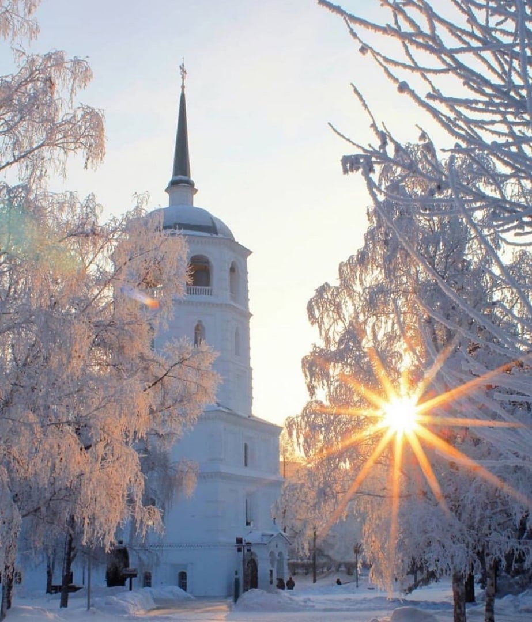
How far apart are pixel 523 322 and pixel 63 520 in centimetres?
1172

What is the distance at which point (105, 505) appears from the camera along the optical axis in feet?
41.4

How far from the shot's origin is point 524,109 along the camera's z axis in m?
3.28

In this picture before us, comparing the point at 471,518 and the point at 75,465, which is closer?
the point at 75,465

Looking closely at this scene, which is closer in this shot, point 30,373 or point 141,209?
point 30,373

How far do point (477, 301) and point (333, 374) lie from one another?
12.9 ft

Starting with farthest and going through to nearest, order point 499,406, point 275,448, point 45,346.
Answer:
point 275,448 → point 45,346 → point 499,406

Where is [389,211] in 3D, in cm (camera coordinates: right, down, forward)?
(243, -197, 1606)

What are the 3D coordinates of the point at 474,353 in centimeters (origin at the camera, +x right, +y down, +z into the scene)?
(409, 84, 1596)

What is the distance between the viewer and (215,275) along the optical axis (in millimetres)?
41250

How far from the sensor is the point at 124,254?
14180 millimetres

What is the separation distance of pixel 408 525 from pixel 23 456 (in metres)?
7.64

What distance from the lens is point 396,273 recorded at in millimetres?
17719

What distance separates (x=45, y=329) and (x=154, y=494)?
1715cm

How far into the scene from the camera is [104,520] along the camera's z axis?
12648 millimetres

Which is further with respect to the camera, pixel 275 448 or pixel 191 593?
pixel 275 448

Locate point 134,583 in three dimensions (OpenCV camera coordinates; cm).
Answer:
(-587, 1216, 3634)

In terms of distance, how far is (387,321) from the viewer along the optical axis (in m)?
18.4

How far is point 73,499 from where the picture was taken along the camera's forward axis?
12969 mm

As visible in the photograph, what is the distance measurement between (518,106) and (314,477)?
1511cm

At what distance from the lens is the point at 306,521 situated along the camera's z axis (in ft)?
59.6

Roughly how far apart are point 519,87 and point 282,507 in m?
16.0

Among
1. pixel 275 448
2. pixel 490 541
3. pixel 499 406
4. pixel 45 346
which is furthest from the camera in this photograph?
pixel 275 448
